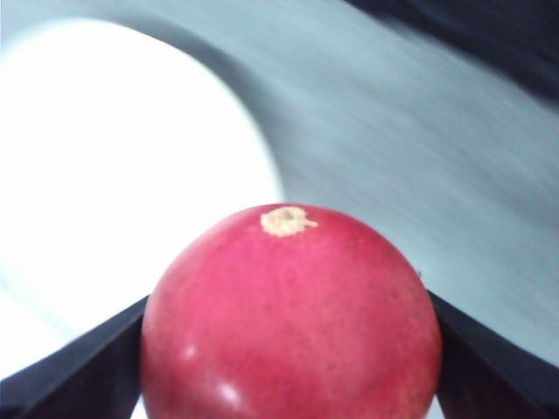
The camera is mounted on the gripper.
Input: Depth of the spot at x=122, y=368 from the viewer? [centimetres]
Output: 8.2 centimetres
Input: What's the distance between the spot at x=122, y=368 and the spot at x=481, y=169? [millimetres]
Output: 186 millimetres
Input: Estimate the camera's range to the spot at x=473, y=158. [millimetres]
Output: 202 millimetres
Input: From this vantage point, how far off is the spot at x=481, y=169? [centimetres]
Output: 20.1 centimetres
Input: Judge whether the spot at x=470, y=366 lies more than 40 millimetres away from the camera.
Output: yep
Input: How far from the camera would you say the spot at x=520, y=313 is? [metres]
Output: 0.208 metres
